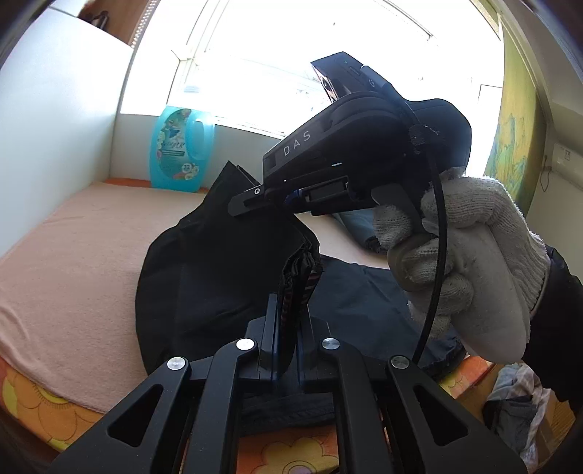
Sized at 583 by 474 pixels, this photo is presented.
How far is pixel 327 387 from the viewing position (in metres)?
0.063

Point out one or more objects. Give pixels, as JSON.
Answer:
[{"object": "peach-covered bed", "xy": [73, 255]}]

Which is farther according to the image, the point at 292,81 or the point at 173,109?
the point at 292,81

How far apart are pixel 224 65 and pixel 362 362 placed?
1.220 meters

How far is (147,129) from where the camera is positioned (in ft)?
1.476

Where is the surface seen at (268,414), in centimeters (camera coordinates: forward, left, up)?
(12.0, 1.3, -11.7)

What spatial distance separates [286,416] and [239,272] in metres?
0.115

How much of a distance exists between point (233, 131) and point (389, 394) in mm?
604

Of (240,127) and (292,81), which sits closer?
(240,127)

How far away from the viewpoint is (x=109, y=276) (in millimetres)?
196

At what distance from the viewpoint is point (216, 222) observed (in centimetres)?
17.5

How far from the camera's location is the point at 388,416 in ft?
0.163

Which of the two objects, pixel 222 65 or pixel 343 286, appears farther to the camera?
pixel 222 65

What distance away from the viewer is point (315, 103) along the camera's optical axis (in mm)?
1026

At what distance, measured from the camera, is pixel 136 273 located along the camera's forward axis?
221 mm

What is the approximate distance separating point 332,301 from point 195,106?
1.736 ft

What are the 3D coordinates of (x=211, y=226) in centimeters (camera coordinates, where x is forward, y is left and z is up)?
(17.6, 6.2, 1.3)

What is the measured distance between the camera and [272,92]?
956 mm
